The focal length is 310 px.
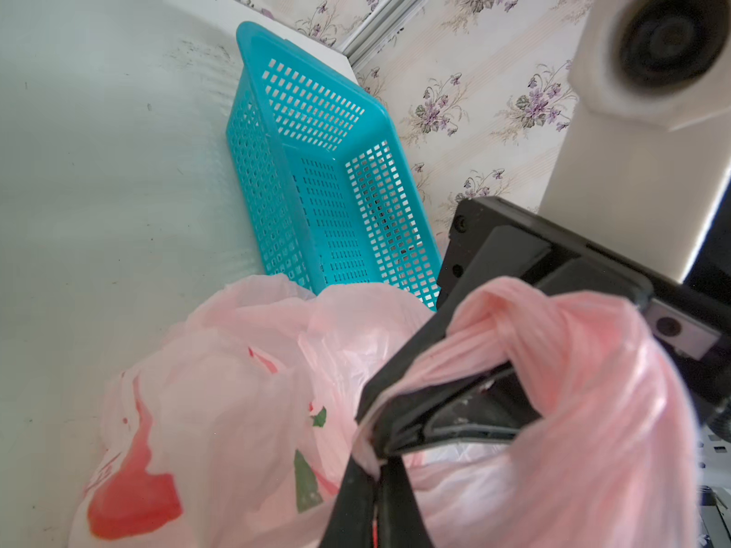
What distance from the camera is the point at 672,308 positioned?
0.090 m

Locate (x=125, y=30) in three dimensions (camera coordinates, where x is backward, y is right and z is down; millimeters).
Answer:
(-310, -236, -225)

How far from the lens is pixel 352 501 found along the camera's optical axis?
0.221 ft

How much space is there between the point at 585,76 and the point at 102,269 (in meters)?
0.300

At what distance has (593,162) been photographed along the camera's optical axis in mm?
95

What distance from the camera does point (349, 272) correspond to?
44.6 centimetres

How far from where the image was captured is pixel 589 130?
0.304ft

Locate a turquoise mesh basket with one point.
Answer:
(314, 118)

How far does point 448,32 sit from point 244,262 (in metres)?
0.638

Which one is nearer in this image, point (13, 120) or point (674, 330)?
point (674, 330)

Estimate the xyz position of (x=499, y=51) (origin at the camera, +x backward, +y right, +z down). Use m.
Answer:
(-0.603, 0.270, -0.418)

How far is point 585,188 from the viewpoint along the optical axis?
0.329 ft

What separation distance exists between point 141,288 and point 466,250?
24.9 centimetres

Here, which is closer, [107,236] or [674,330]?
[674,330]

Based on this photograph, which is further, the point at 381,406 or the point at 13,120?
the point at 13,120

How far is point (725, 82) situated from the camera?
6.3cm

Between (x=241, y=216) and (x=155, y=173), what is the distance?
0.082m

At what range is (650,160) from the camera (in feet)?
0.272
